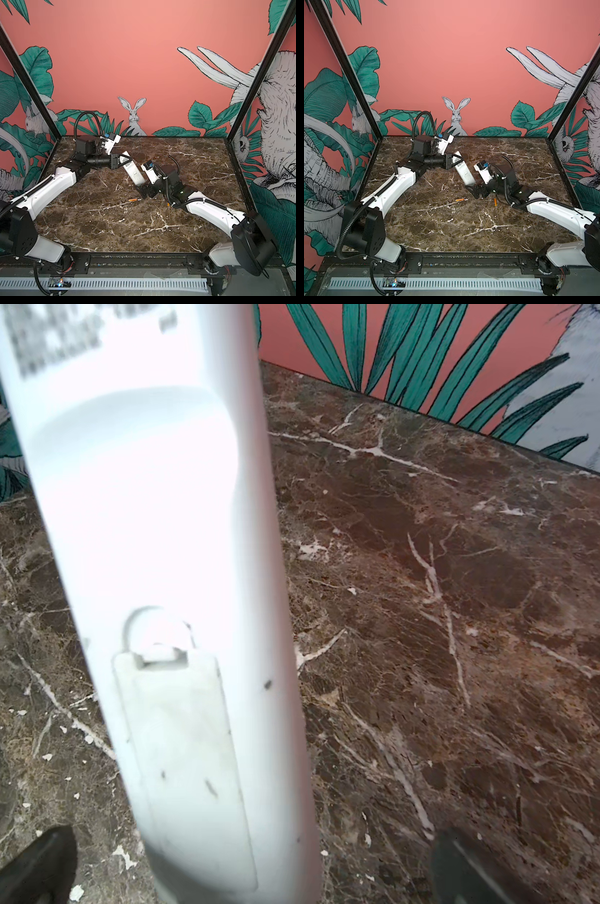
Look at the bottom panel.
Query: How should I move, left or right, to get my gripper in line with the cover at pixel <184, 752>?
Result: left
